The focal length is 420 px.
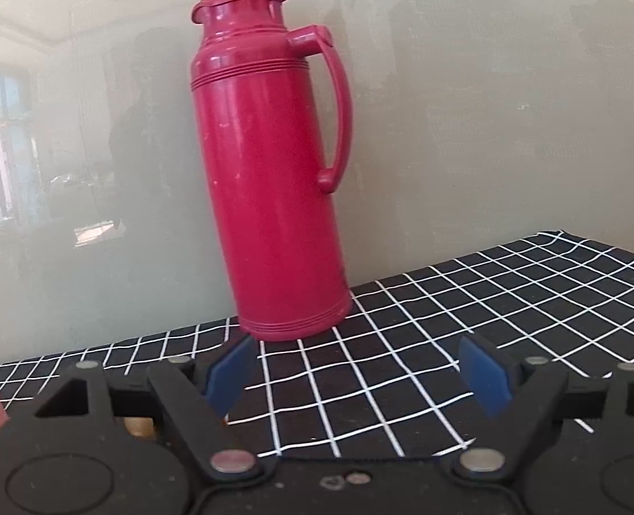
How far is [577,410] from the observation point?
0.078 metres

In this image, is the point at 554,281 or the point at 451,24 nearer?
the point at 554,281

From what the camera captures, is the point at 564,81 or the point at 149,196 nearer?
the point at 149,196

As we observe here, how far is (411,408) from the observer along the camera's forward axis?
0.956 feet

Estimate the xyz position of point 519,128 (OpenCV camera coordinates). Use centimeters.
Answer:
(29.8, -19.1, 55.6)

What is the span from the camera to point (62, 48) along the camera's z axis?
1.403ft

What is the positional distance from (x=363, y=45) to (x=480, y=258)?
0.324 meters

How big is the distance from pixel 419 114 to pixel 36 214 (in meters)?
0.531

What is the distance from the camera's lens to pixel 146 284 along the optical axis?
52.0cm

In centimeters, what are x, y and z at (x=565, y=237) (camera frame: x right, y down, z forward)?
(35.3, -2.6, 53.1)

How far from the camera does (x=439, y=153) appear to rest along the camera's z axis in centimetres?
54.6

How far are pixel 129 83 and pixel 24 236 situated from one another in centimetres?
24.9

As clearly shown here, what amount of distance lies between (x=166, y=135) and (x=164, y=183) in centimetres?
6.0

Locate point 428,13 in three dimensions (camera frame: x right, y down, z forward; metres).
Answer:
(0.146, -0.332, 0.495)

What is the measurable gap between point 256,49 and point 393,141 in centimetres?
23.3

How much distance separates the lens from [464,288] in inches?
18.43

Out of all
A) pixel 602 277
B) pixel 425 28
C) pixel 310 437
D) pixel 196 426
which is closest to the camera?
pixel 196 426

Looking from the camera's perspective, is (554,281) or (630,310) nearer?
(630,310)

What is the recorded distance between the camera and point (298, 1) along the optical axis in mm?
467

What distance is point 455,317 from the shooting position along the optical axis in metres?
0.408

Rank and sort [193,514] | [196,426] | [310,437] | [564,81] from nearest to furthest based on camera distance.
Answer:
[193,514], [196,426], [310,437], [564,81]

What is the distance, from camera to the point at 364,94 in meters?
0.511

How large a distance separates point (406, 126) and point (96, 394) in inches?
20.47
